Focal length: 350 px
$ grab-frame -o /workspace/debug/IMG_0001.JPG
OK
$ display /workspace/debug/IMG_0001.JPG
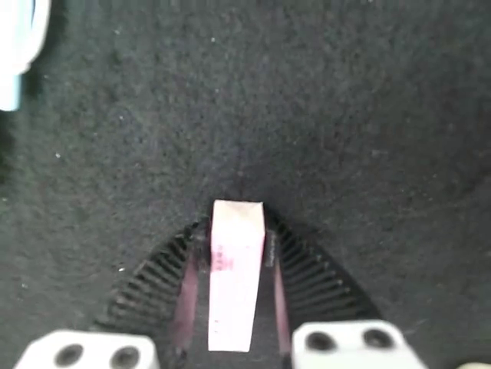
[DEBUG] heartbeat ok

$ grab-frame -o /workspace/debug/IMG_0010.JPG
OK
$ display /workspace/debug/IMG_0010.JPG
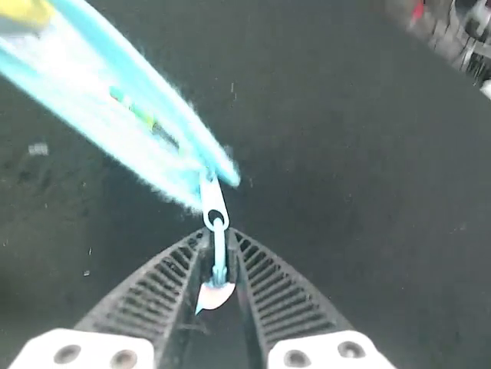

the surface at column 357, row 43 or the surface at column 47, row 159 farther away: the surface at column 357, row 43
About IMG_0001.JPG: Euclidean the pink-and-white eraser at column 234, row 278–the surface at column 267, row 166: 1.7 in
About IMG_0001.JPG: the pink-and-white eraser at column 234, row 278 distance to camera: 4.9 in
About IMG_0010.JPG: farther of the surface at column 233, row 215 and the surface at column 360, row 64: the surface at column 360, row 64
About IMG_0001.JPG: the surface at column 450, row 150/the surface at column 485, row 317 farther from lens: the surface at column 485, row 317
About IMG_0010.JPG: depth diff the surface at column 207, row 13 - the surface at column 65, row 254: 3.0 in
